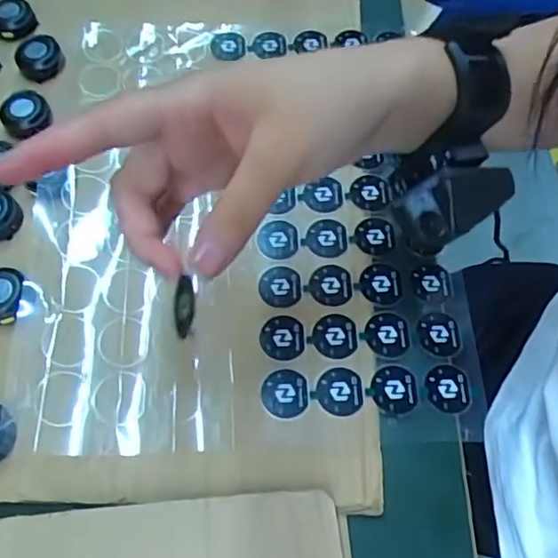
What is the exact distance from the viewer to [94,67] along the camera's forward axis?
0.364 m

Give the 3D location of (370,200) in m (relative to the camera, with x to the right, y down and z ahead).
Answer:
(0.054, -0.046, 0.335)

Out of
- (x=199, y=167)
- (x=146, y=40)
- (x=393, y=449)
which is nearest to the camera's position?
(x=199, y=167)

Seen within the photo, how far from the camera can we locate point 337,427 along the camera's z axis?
0.281m

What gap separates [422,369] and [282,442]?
81 mm

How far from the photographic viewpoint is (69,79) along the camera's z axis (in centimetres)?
36.7

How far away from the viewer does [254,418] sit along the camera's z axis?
281 millimetres

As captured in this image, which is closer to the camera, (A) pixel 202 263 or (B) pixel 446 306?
(A) pixel 202 263

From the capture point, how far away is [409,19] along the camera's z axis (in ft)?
2.471

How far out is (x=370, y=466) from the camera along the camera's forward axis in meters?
0.274

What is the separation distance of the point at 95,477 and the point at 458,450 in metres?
0.175

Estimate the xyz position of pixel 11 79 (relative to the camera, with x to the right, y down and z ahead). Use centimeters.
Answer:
(-17.5, -13.0, 37.2)

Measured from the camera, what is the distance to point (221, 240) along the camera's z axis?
0.200 m

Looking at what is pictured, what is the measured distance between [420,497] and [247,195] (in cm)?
17.4

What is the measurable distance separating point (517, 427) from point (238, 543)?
178 millimetres

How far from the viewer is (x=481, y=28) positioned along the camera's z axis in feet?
4.126

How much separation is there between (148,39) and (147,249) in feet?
0.737

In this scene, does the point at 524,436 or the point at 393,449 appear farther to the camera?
the point at 524,436

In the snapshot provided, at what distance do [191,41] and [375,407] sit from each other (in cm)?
26.3

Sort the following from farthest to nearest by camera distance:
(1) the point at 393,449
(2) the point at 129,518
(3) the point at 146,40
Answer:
(3) the point at 146,40
(1) the point at 393,449
(2) the point at 129,518

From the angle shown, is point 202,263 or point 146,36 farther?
point 146,36

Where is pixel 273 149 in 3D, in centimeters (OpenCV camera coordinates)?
(-0.2, -4.5, 19.8)

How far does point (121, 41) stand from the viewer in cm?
37.5
